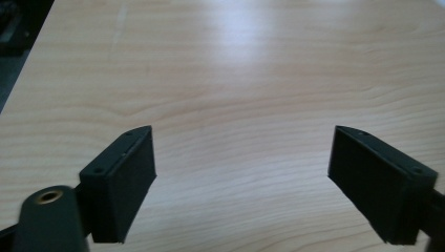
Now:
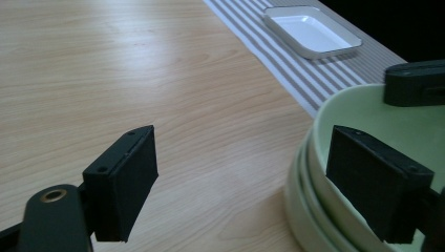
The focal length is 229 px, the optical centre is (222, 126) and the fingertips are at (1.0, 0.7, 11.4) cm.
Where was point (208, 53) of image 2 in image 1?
[416, 23]
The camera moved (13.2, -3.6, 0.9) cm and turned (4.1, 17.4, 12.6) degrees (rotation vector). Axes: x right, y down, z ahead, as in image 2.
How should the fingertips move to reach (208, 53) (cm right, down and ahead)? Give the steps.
Same point in image 1: (416, 23)
Lens distortion: small
Without the rotation = (416, 23) rotated by (-4.1, -17.4, -12.6) degrees = (296, 31)
Disparity in x = 296 - 208 = 88 px
Pixels from centre = 296 - 222 = 74 px
Depth = (focal length * move right - pixels from centre * move ahead) / disparity = (229 * 13.2 - 74 * 0.9) / 88 = (3022.8 - 66.6) / 88 = 2956.2 / 88 = 33.6 cm
Right of the camera = (x - centre x) * depth / focal length = (208 - 222) * 33.6 / 229 = -2.1 cm
Down from the camera = (y - centre y) * depth / focal length = (53 - 126) * 33.6 / 229 = -10.7 cm
From the fingertips = (right, down, depth) - fingertips = (-2.1, -10.7, 33.6) - (1.0, 0.7, 11.4) = (-3.1, -11.4, 22.2) cm
Between the fingers? no
